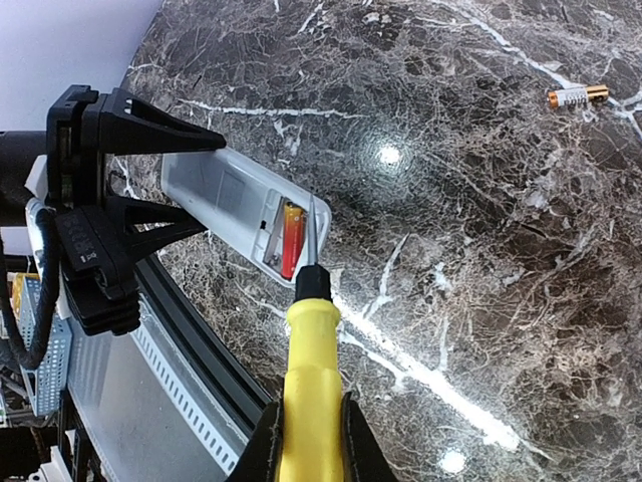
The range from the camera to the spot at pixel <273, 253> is 19.6 centimeters.
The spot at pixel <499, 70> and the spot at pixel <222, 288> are 29.9 centimeters apart.
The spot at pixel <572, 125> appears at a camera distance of 16.6 centimeters.
